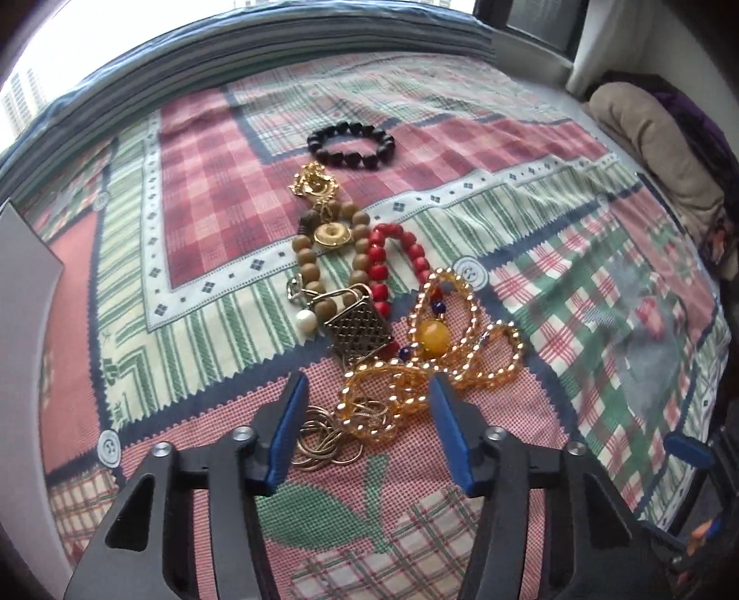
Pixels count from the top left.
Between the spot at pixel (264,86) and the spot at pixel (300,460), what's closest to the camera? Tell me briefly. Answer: The spot at pixel (300,460), I think.
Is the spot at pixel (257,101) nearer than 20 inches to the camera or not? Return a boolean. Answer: true
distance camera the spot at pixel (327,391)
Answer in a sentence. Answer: The spot at pixel (327,391) sits about 5.2 inches away.
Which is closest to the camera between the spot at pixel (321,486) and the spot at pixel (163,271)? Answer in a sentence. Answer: The spot at pixel (321,486) sits closer.
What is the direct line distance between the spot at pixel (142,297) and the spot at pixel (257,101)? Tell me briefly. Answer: Around 10.1 inches, point to point.
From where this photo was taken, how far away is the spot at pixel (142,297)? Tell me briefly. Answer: 5.7 inches or so.
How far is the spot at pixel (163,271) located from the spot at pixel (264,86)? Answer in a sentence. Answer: My estimate is 11.6 inches.
